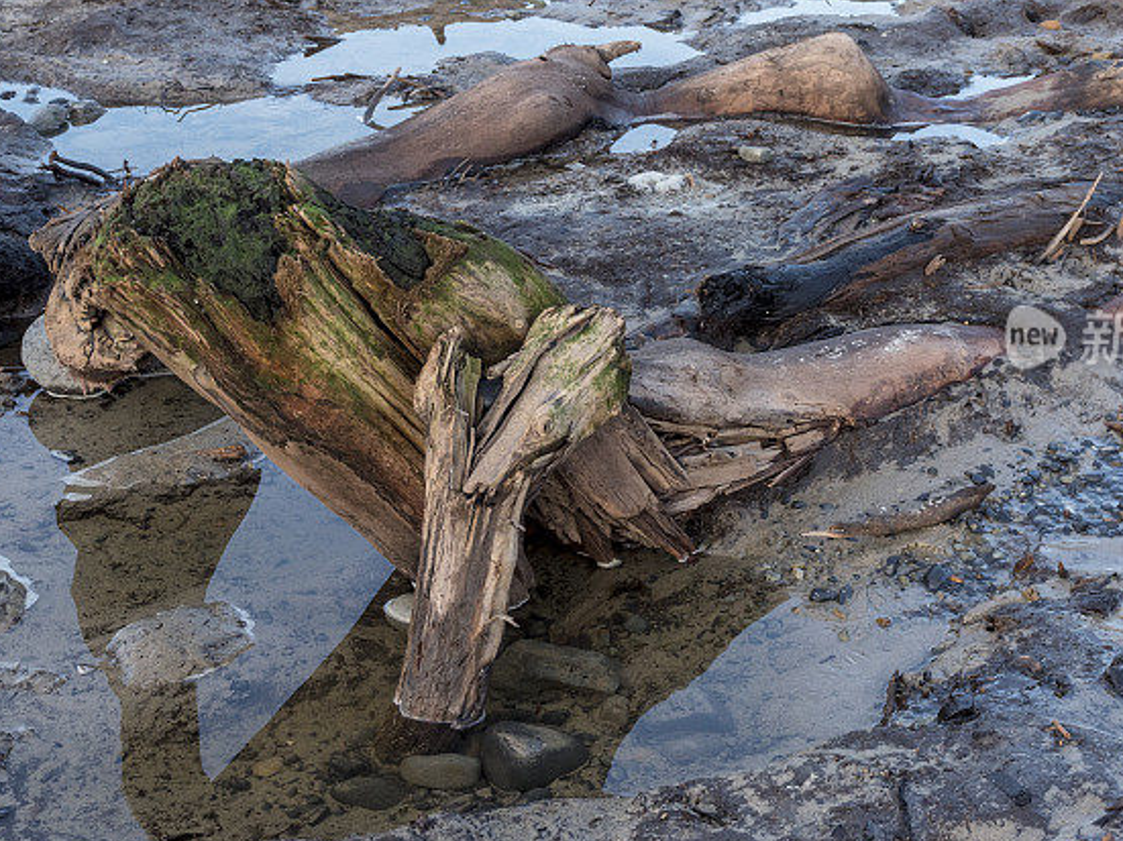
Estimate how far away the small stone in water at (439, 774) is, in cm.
339.6
